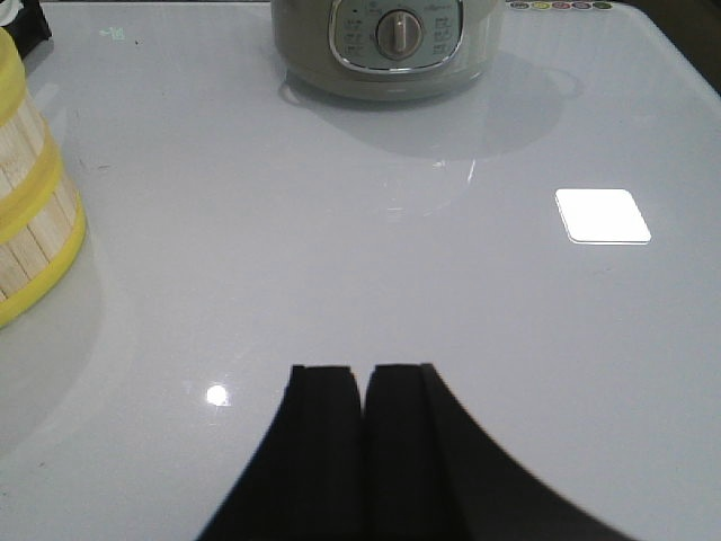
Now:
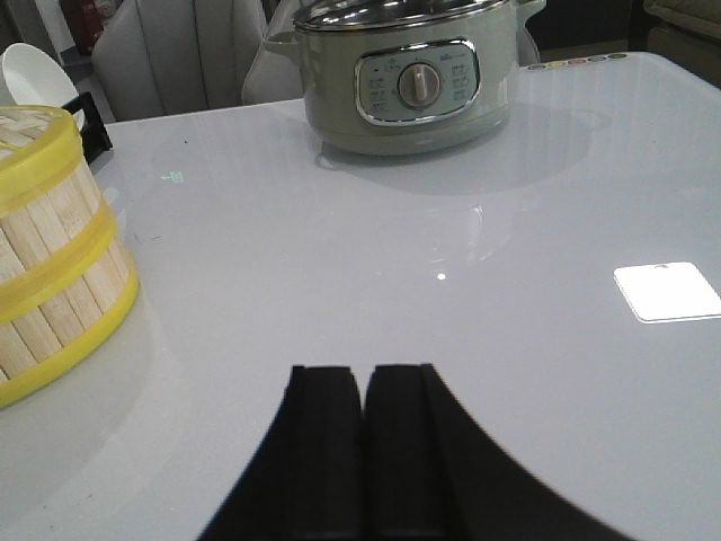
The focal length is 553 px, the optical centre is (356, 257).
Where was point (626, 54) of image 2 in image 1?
[611, 5]
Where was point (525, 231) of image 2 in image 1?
[483, 214]
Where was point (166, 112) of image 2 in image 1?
out of view
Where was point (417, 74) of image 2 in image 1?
[398, 23]
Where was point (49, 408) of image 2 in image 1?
out of view
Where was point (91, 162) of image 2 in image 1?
[28, 56]
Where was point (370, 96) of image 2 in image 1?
[345, 37]
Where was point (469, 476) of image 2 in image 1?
on the gripper
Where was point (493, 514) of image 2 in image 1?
on the gripper
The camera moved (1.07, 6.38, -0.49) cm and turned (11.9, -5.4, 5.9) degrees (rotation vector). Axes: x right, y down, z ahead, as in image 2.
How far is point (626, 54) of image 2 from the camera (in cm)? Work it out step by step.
Same point in image 1: (611, 5)
Lens distortion: small
Corrected for the turn = (611, 5) rotated by (-11.9, 5.4, -5.9) degrees = (634, 99)
Parallax in y = 99 - 54 = 45 px
Pixels from centre = 99 - 257 = -158 px
Depth = (focal length · move down - pixels from centre · move ahead) / parallax = (553 · 6.38 - (-158) · (-0.49)) / 45 = (3528.14 - 77.42) / 45 = 3450.72 / 45 = 76.7 cm
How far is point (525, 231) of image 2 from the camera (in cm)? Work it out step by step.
Same point in image 1: (483, 214)
Lens distortion: small
Corrected for the turn = (483, 214) rotated by (-11.9, 5.4, -5.9) degrees = (541, 314)
Parallax in y = 314 - 231 = 83 px
Pixels from centre = 314 - 257 = 57 px
Depth = (focal length · move down - pixels from centre · move ahead) / parallax = (553 · 6.38 - 57 · (-0.49)) / 83 = (3528.14 - (-27.93)) / 83 = 3556.07 / 83 = 42.8 cm
